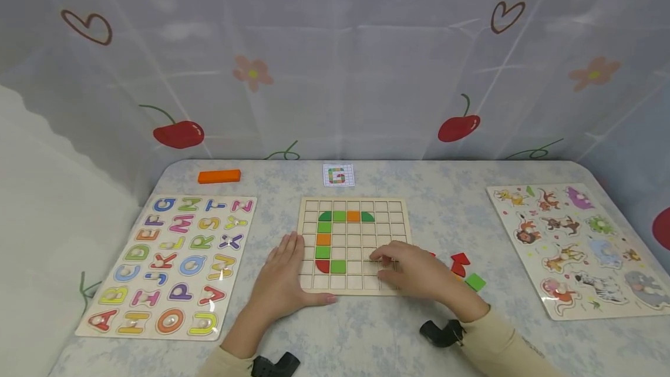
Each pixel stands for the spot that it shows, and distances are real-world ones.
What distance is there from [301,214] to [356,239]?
0.417ft

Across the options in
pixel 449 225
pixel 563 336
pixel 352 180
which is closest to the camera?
pixel 563 336

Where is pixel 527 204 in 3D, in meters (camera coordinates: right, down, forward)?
(0.402, 0.037, 0.574)

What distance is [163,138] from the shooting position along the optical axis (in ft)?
2.020

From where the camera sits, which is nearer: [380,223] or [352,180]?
[380,223]

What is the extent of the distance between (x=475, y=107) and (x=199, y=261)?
64.4 cm

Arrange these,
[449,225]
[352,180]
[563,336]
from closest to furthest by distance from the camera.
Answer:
[563,336] < [449,225] < [352,180]

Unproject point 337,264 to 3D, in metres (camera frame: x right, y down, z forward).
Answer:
(0.005, 0.152, 0.505)

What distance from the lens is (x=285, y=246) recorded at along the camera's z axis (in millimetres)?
520

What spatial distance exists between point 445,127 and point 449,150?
0.092m

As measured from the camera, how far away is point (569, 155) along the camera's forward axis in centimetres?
67.9

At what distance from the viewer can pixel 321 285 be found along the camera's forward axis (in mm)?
482

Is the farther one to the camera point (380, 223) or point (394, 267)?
point (380, 223)

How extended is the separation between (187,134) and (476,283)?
671mm

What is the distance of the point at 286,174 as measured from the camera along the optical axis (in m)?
0.656

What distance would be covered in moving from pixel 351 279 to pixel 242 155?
0.417 m

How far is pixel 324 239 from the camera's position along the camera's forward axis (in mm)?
540

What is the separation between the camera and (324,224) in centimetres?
56.1

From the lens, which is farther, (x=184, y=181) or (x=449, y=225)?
(x=184, y=181)

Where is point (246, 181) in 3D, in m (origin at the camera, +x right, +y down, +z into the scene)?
(-0.203, -0.018, 0.649)

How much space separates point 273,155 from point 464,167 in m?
0.458

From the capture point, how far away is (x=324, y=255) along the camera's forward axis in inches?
20.35

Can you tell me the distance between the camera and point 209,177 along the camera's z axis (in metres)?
0.642
